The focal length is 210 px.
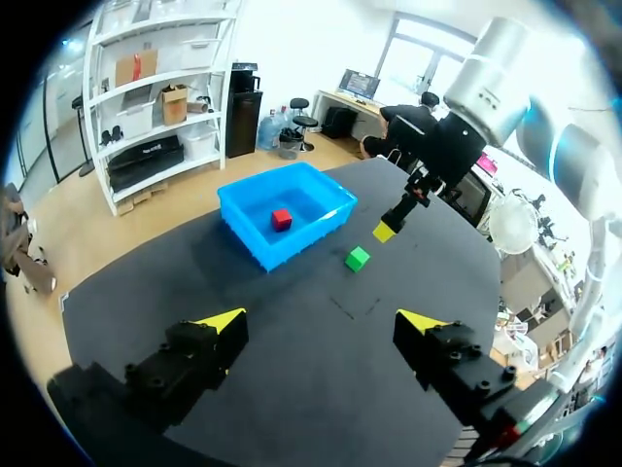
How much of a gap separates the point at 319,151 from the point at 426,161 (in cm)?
237.7

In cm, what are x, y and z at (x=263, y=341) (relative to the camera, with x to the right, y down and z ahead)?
(-7.8, 14.2, 25.0)

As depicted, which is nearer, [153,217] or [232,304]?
[232,304]

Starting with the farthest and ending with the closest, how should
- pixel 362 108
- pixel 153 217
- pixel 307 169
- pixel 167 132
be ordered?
pixel 362 108, pixel 167 132, pixel 153 217, pixel 307 169

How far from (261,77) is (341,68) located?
1.324m

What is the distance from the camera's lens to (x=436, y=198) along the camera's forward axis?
0.724 m

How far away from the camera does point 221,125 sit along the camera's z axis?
4.465ft

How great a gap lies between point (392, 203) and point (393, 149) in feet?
4.623

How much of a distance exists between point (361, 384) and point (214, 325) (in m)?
0.258

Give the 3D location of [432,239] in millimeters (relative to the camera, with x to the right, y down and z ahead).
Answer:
(319, 5, 517)

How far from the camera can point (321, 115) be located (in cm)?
257.1

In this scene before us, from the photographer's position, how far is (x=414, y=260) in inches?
17.35

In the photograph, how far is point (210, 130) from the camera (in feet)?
4.627

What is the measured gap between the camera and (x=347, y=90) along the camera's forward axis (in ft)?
7.828

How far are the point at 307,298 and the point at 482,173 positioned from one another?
2.678m

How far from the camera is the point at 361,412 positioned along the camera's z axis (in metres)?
0.207

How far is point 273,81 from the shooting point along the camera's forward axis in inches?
66.80

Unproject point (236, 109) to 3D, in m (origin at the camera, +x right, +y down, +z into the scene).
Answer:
(-0.752, -1.156, 1.465)

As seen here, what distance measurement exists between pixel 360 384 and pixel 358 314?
0.118 metres

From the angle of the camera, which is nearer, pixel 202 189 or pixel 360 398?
pixel 360 398

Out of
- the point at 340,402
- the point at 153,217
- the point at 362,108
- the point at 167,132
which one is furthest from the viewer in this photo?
the point at 362,108

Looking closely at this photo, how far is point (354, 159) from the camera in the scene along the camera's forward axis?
2.466 metres

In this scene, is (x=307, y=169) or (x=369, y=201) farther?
(x=369, y=201)
